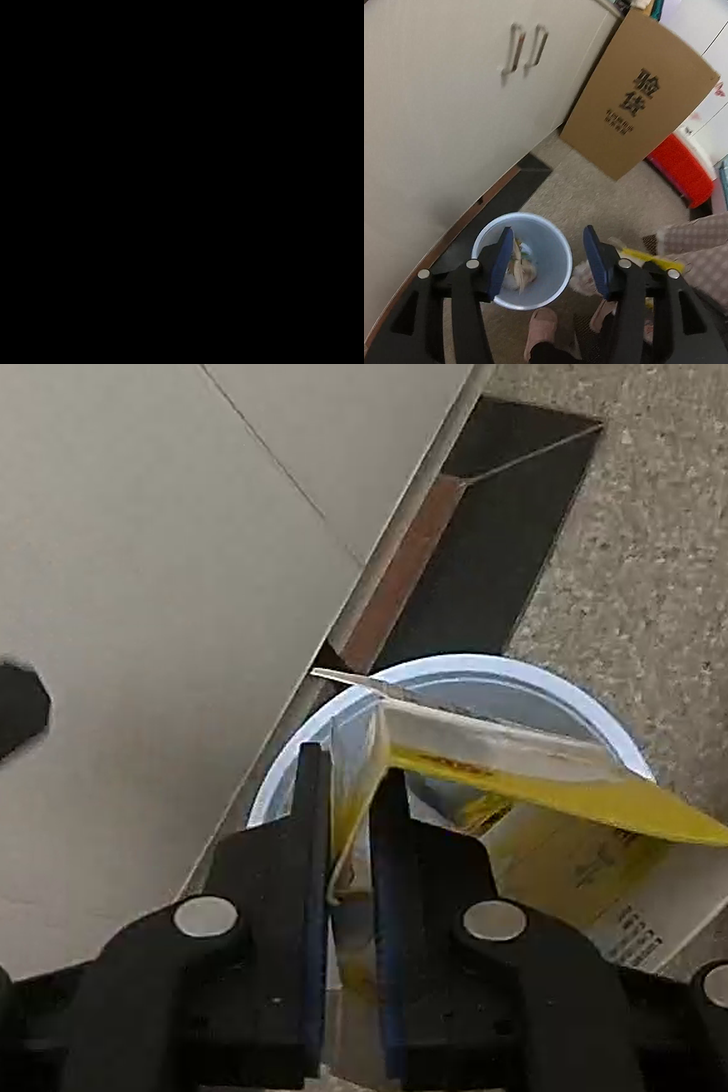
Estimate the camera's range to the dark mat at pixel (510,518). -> 764 mm
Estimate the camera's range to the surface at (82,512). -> 430 mm
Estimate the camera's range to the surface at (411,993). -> 77 mm
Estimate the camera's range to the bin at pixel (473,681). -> 466 mm
